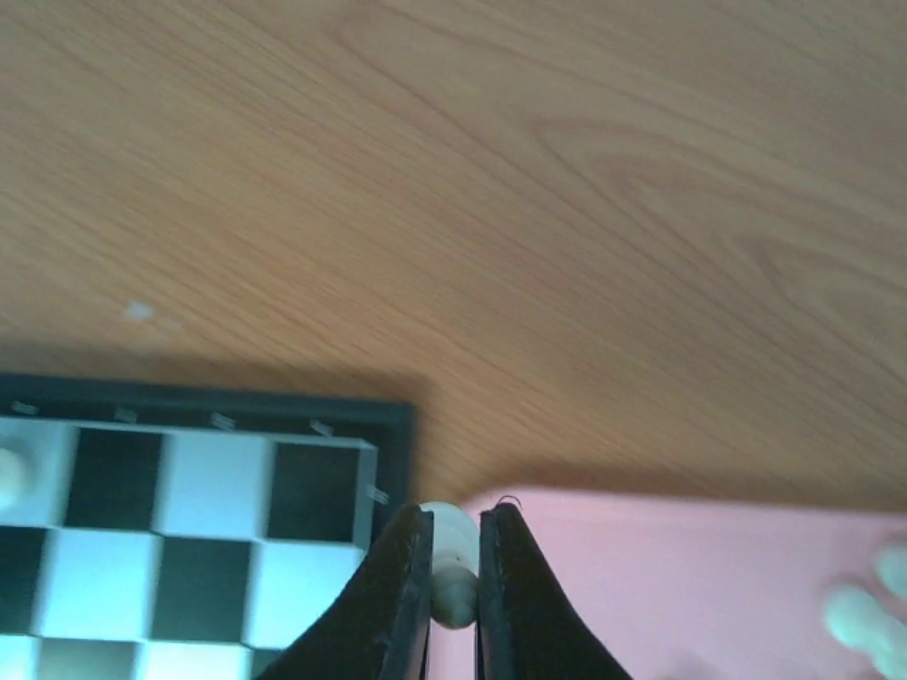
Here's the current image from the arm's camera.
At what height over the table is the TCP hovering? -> I'd estimate 10.2 cm.
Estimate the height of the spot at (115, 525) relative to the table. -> It's 1.7 cm up.
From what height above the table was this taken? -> The camera is at 20.1 cm.
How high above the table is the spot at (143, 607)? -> Its height is 1.7 cm.
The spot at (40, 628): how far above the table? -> Its height is 1.7 cm.
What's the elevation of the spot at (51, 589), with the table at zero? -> Its height is 1.7 cm.
